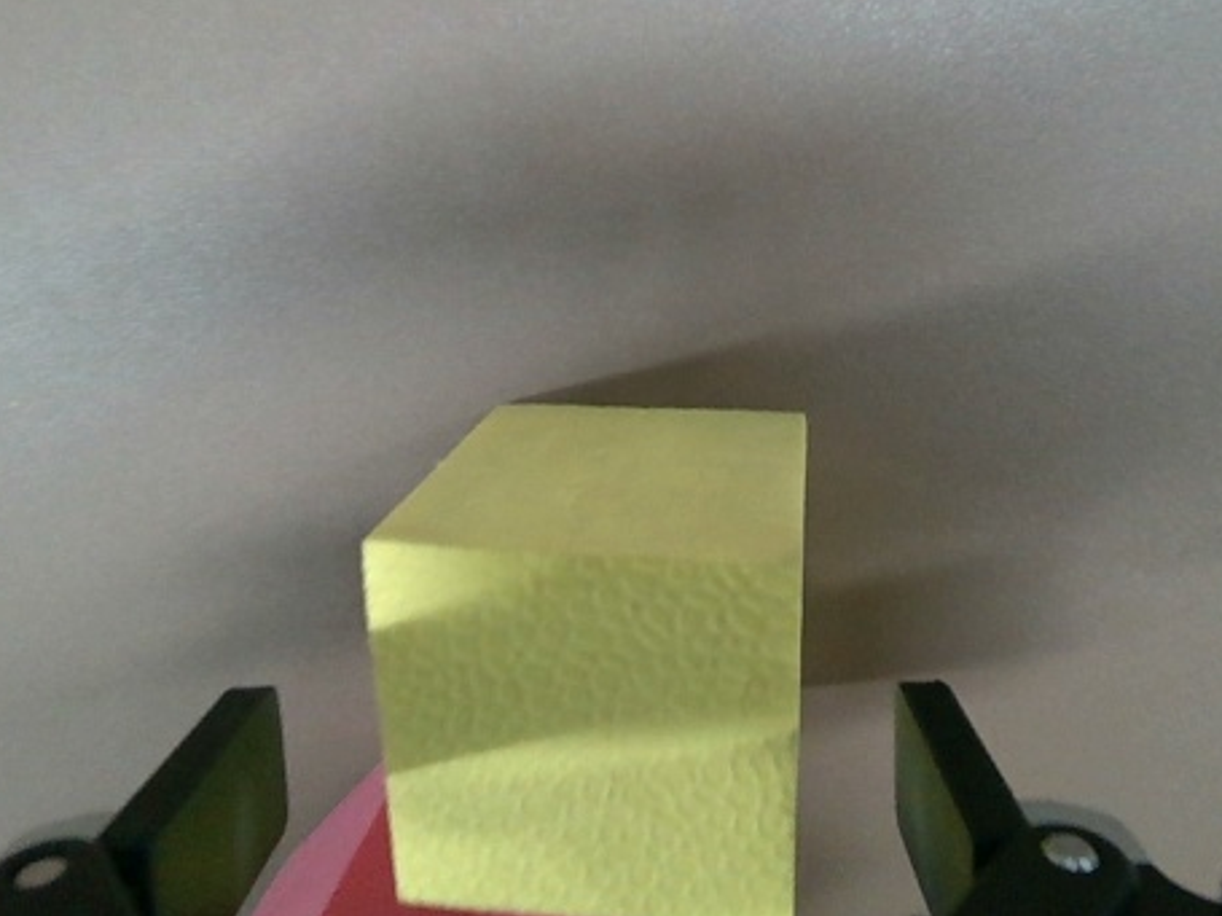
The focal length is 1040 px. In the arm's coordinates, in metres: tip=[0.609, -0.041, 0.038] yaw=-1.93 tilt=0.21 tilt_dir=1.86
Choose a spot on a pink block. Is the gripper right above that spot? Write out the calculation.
Pink block: pixel (326, 909)
Spot straight below the gripper: (590, 702)
Offset right in the picture: about -0.044 m
Offset up in the picture: about -0.037 m
Picture right, in the arm's axes = (cos(yaw), sin(yaw)) = (cos(-1.93), sin(-1.93)) = (-0.352, -0.936)
Picture up, in the arm's axes = (-sin(yaw), cos(yaw)) = (0.936, -0.352)
Move = offset right * picture right + offset up * picture up = -0.044 * (-0.352, -0.936) + (-0.037) * (0.936, -0.352) = (-0.019, 0.054) m
Goal = tip + move = (0.609, -0.041) + (-0.019, 0.054) = (0.590, 0.013) m
Length of the move = sqrt((-0.019)^2 + 0.054^2) = 0.057 m
Lined up (within 0.02 m)? 0.057 >= 0.02, so no
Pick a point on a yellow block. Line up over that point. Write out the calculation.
Yellow block: pixel (584, 589)
Spot straight below the gripper: (590, 702)
Offset right in the picture: about 0.005 m
Offset up in the picture: about 0.033 m
Picture right, in the arm's axes = (cos(yaw), sin(yaw)) = (cos(-1.93), sin(-1.93)) = (-0.352, -0.936)
Picture up, in the arm's axes = (-sin(yaw), cos(yaw)) = (0.936, -0.352)
Move = offset right * picture right + offset up * picture up = 0.005 * (-0.352, -0.936) + 0.033 * (0.936, -0.352) = (0.029, -0.016) m
Goal = tip + move = (0.609, -0.041) + (0.029, -0.016) = (0.638, -0.057) m
Length of the move = sqrt(0.029^2 + (-0.016)^2) = 0.033 m
Lined up before the move (within 0.02 m)? 0.033 >= 0.02, so no
